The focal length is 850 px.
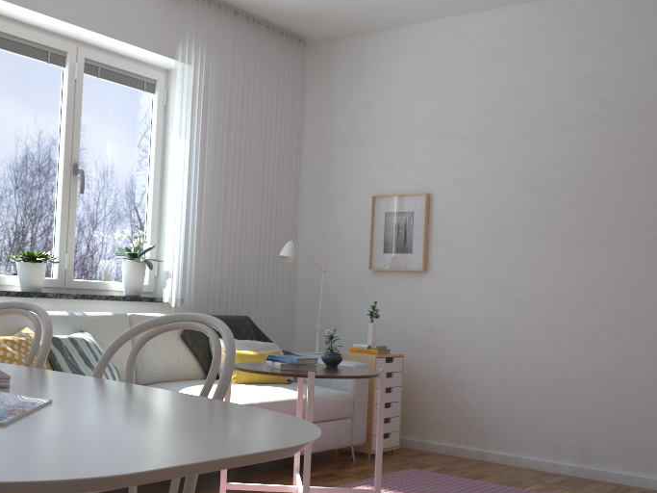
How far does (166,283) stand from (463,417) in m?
2.10

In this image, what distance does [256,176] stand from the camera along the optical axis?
5.95 m

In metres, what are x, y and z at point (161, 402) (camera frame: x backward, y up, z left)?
(-1.43, -0.27, 0.29)

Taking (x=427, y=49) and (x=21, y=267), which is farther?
(x=427, y=49)

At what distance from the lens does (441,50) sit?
19.3 feet

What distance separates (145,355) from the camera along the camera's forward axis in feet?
15.4

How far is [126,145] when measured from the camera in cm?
542

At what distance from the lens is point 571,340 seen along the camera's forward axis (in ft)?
17.1

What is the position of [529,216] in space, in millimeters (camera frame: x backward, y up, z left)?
(-5426, 185, -1246)

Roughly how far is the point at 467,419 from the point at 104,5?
3.40 metres

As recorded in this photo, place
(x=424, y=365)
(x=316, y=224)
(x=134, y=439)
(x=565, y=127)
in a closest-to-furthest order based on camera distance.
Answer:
1. (x=134, y=439)
2. (x=565, y=127)
3. (x=424, y=365)
4. (x=316, y=224)

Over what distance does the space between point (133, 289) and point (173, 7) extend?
70.9 inches

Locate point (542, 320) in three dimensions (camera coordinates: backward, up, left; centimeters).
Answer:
(-532, -45, -130)

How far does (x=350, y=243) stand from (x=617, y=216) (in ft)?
6.10

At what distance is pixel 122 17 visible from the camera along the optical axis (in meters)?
5.07

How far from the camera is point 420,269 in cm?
579

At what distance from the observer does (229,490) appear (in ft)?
13.7

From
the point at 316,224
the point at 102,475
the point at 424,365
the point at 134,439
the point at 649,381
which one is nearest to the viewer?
the point at 102,475

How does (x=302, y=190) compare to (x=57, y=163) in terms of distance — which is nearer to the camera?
(x=57, y=163)

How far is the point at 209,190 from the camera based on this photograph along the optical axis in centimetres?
559

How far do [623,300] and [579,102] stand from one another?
1.22m

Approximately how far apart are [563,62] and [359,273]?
1.93 meters

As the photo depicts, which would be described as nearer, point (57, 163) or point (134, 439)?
point (134, 439)
